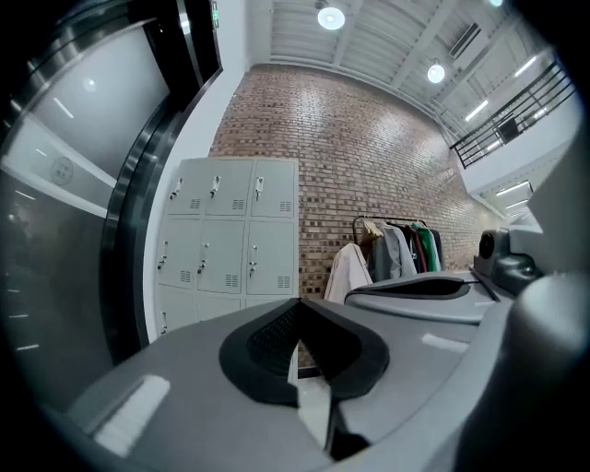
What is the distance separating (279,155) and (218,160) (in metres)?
0.743

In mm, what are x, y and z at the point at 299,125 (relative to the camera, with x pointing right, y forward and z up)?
(45, 1525, 1403)

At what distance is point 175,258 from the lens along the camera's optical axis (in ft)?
2.210

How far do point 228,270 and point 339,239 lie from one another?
3.269 ft

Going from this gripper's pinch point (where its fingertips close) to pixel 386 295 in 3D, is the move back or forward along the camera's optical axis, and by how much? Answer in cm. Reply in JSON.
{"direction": "back", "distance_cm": 3.4}

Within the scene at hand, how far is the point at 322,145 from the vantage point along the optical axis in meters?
1.504

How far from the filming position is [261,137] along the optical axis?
140.5 centimetres

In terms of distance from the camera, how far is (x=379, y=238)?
3.643 feet

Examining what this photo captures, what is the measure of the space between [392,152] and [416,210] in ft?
3.185

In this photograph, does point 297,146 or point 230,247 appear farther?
point 297,146

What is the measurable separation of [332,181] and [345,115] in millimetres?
1391

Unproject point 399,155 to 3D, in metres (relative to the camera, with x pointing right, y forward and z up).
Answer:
(1.659, 1.737, 1.266)

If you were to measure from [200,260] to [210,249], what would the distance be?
89 millimetres

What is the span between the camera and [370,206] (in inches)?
56.13

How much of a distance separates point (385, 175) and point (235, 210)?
1.851 metres

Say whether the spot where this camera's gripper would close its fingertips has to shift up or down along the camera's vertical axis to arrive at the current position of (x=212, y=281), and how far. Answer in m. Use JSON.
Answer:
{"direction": "down", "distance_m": 0.212}

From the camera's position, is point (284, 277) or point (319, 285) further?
point (319, 285)

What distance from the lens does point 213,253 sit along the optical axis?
0.721 meters

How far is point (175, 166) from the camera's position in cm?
77.6

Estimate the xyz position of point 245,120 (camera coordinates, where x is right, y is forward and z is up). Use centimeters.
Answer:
(-64.3, 143.4, 147.1)

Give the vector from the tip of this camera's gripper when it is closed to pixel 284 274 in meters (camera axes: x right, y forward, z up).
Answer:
(-0.071, 0.649, -0.170)

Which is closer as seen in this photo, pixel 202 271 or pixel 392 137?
pixel 202 271

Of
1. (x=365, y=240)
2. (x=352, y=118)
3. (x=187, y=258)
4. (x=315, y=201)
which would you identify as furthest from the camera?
(x=352, y=118)

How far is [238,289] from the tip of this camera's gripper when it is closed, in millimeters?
721

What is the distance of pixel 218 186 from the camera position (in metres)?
0.803

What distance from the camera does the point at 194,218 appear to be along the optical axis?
0.741 metres

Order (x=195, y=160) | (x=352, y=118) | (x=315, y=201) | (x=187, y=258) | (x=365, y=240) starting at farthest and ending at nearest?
(x=352, y=118) > (x=315, y=201) > (x=365, y=240) > (x=195, y=160) > (x=187, y=258)
